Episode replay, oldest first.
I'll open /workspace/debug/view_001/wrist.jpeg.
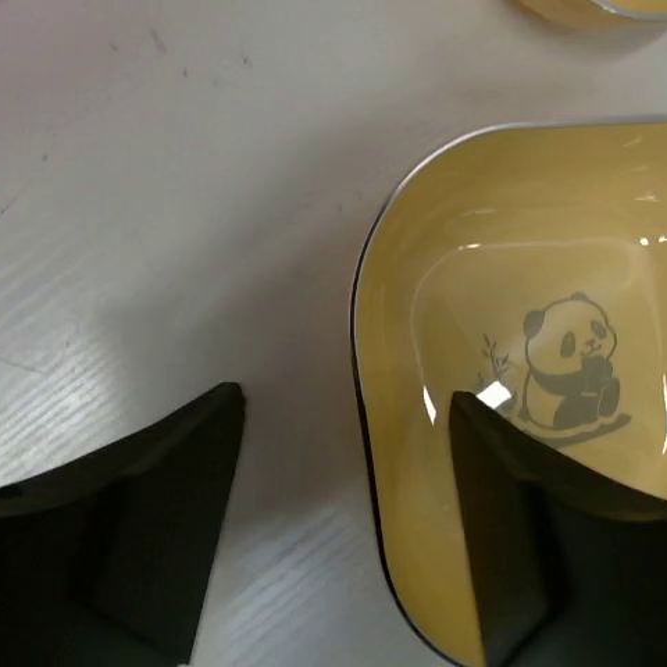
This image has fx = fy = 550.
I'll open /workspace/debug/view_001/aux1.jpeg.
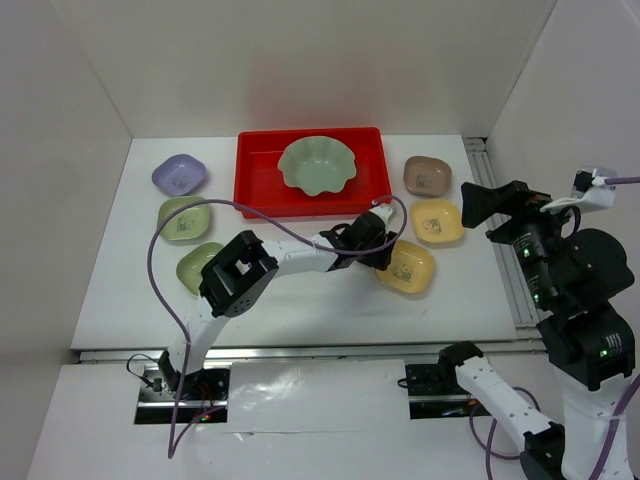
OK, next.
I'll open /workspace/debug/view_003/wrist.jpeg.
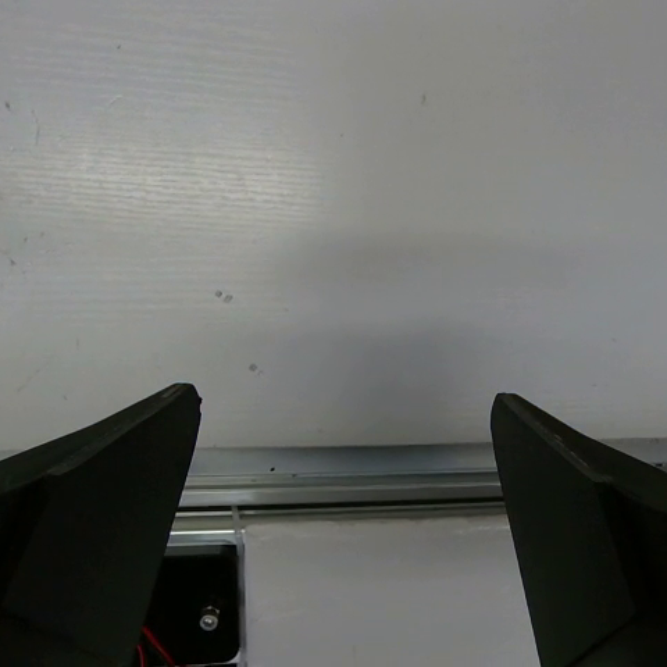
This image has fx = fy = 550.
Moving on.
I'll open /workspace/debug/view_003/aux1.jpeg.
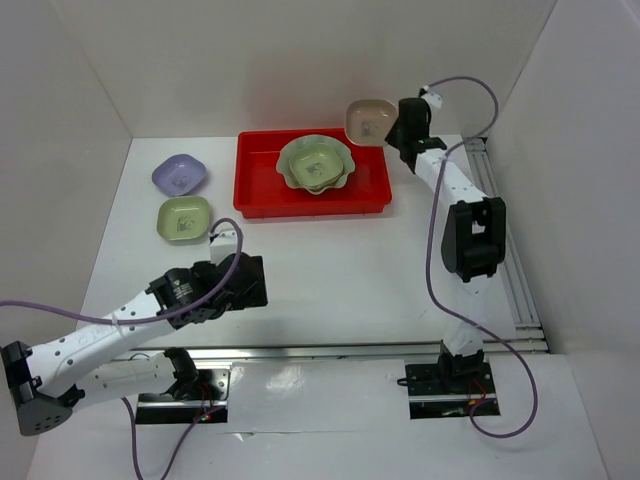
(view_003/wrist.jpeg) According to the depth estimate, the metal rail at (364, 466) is 31.0 centimeters from the camera.
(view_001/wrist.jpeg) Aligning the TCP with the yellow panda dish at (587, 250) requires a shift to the right.
